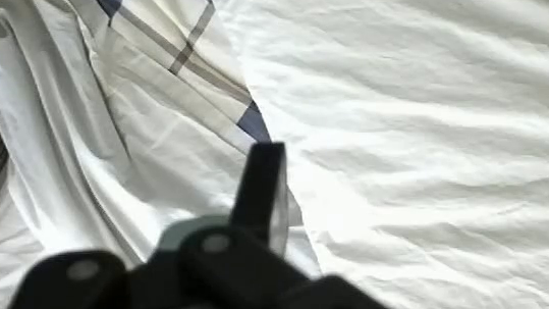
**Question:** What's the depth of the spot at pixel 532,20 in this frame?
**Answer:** 577 mm.

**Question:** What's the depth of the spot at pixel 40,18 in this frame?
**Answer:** 736 mm.

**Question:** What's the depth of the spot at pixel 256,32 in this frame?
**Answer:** 623 mm.

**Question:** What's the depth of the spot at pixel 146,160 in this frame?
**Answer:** 732 mm.

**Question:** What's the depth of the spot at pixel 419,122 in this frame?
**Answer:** 618 mm.

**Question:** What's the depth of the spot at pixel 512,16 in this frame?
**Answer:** 577 mm.

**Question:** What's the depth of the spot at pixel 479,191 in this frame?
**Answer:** 636 mm.

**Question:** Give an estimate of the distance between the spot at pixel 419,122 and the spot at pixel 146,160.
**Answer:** 270 mm.

